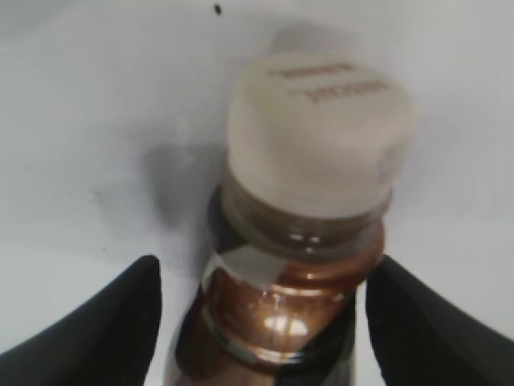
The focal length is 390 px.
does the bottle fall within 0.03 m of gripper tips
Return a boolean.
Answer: False
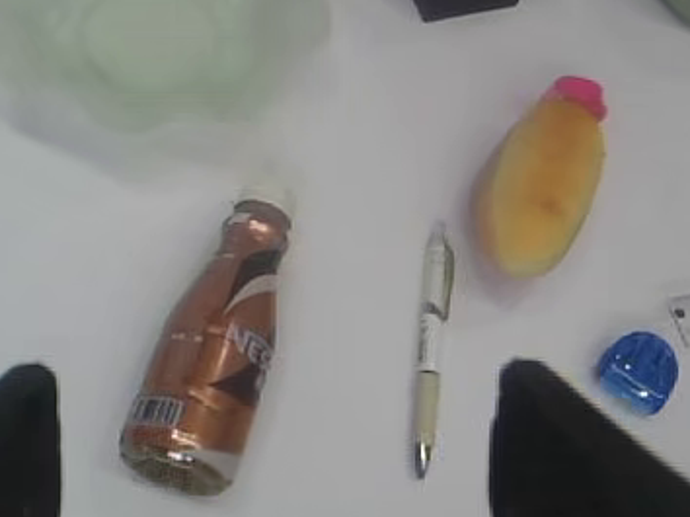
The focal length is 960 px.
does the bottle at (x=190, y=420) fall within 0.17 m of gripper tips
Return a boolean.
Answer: False
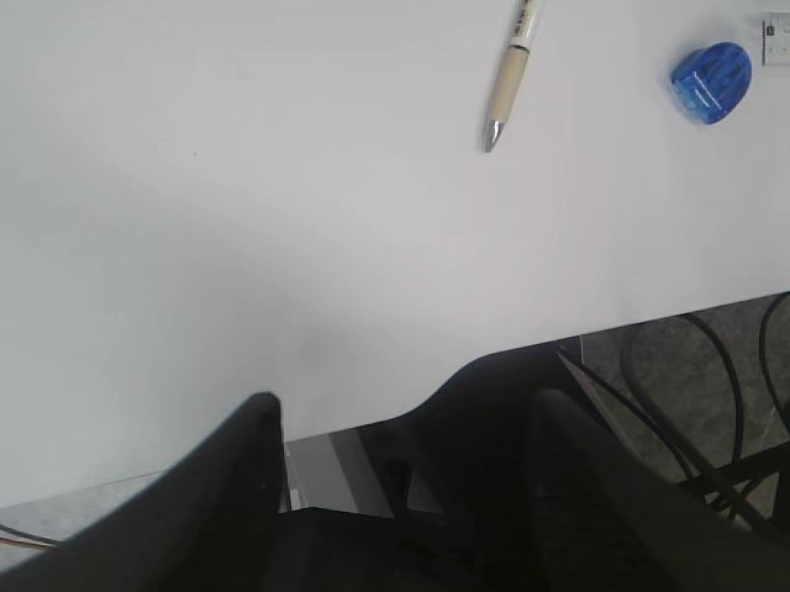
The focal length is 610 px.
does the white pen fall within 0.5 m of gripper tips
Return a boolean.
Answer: True
